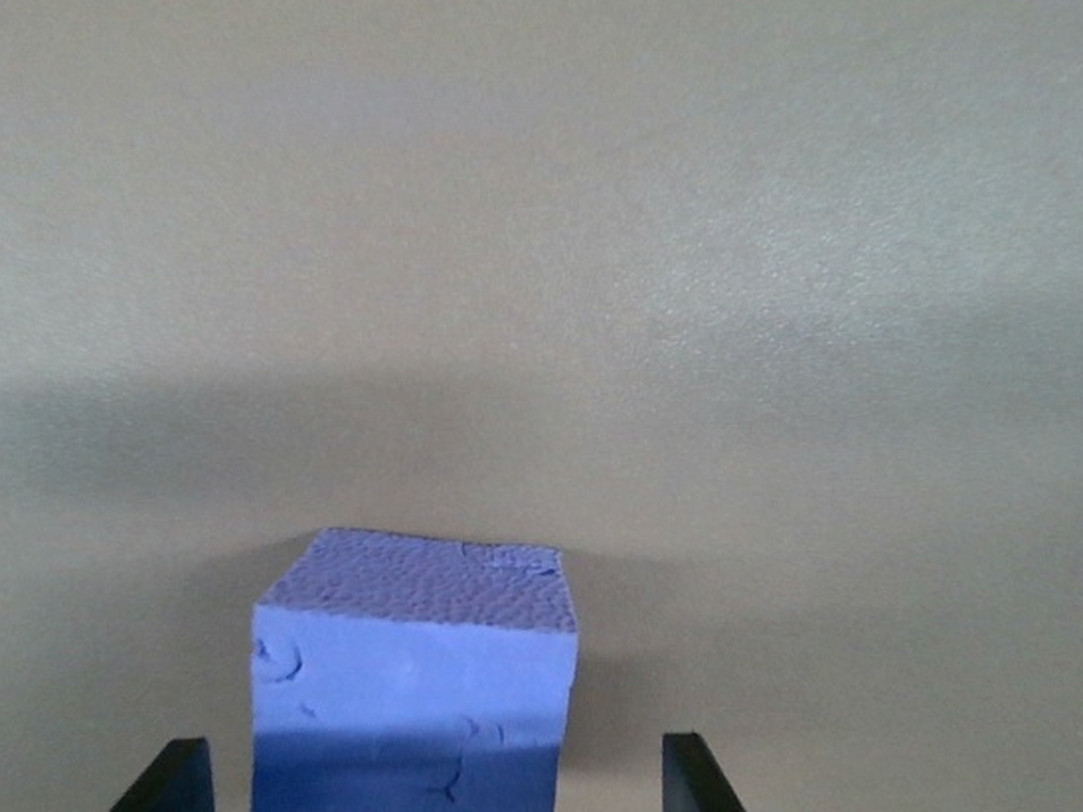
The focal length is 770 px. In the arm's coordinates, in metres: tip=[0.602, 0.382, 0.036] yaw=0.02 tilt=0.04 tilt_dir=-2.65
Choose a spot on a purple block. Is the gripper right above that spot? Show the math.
Purple block: pixel (412, 749)
Where the gripper would land: (440, 745)
Gap right in the picture ≈ -0.002 m
Gap up in the picture ≈ 0.013 m
Picture right, in the arm's axes = (cos(yaw), sin(yaw)) = (cos(0.02), sin(0.02)) = (1.000, 0.020)
Picture up, in the arm's axes = (-sin(yaw), cos(yaw)) = (-0.020, 1.000)
Move = gap right × picture right + gap up × picture up = -0.002 × (1.000, 0.020) + 0.013 × (-0.020, 1.000) = (-0.002, 0.013) m
Target = tip + move = (0.602, 0.382) + (-0.002, 0.013) = (0.600, 0.395) m
Distance to move = √((-0.002)² + 0.013²) = 0.013 m
Lined up (within 0.02 m)? 0.013 < 0.02, so yes
